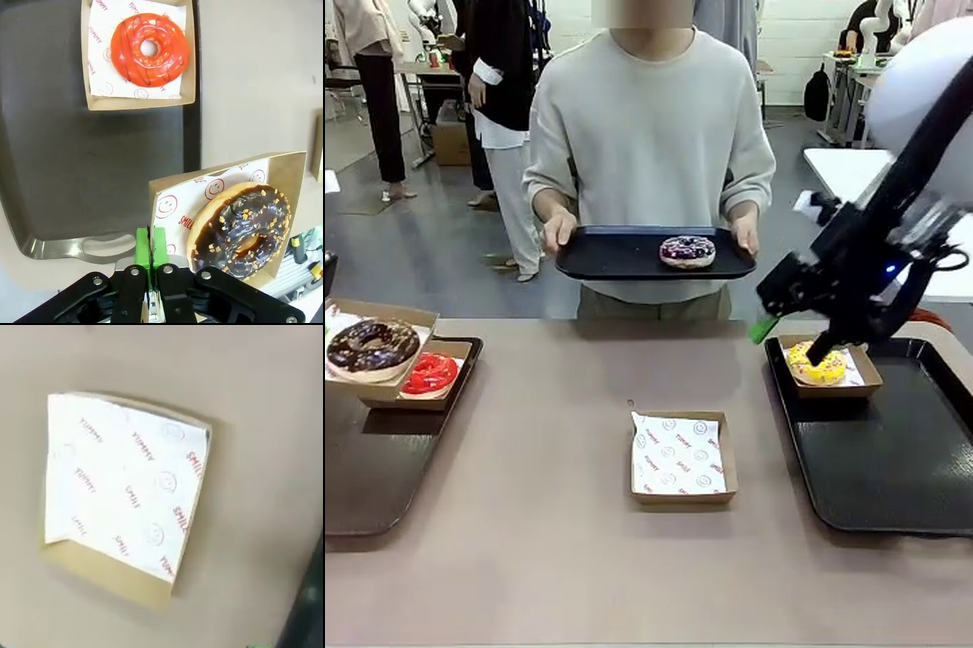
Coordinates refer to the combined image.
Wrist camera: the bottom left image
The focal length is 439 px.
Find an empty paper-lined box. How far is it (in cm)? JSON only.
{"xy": [125, 492], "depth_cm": 34.3}
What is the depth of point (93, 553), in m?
0.375
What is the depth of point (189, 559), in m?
0.333
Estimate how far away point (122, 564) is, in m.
0.362
